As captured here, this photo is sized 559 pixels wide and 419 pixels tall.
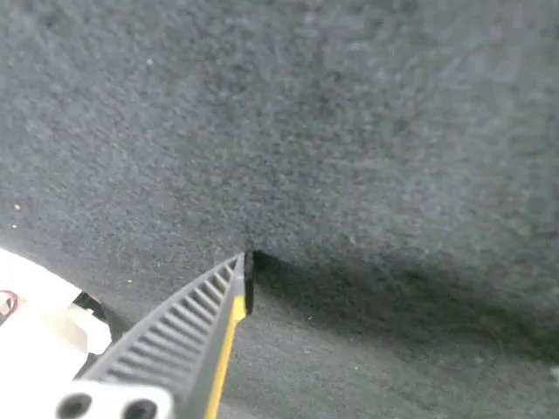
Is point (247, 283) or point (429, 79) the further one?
point (247, 283)

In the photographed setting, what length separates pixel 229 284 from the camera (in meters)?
0.112

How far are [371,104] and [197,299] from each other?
6.7 centimetres

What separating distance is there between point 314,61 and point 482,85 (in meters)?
0.037

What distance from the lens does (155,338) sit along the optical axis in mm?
91

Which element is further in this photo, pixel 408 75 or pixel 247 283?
pixel 247 283

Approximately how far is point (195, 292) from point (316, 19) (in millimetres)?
75

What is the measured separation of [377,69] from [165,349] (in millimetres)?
80

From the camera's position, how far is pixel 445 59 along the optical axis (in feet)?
0.278

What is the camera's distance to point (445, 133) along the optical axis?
0.094 metres

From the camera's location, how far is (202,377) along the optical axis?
0.082 meters

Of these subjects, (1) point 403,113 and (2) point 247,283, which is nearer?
(1) point 403,113

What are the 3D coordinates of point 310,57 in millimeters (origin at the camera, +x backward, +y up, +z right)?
(-95, 35, 10)

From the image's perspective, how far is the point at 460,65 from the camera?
0.084 metres

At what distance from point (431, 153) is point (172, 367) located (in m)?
0.078

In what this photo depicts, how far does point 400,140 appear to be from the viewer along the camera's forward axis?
0.099 metres

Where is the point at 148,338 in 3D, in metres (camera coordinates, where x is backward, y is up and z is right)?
(-0.092, -0.031, -0.028)

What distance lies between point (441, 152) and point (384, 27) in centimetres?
3.2

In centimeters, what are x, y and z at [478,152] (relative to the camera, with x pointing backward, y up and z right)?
(-9.3, 1.2, 4.9)

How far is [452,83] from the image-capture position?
0.285 ft

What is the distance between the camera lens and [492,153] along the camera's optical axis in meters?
0.092
